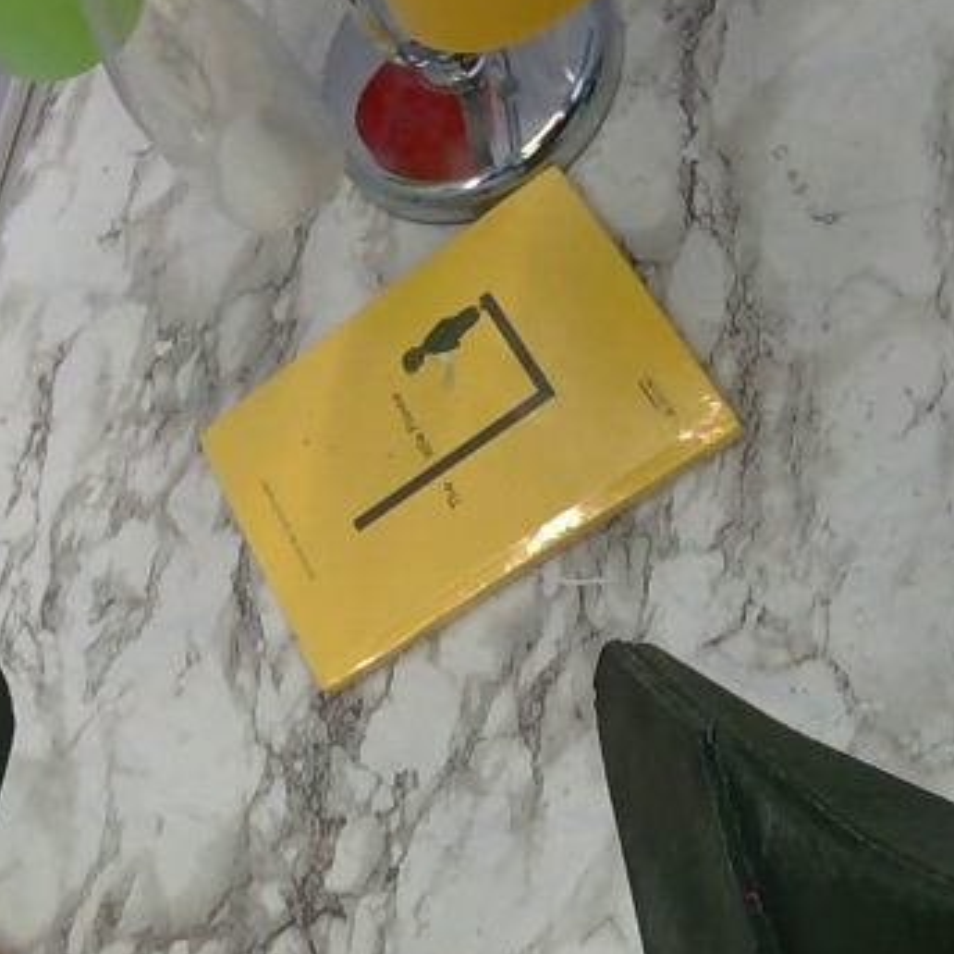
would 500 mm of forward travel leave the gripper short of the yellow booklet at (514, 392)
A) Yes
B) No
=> B
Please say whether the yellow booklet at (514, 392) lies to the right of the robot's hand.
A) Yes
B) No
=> A
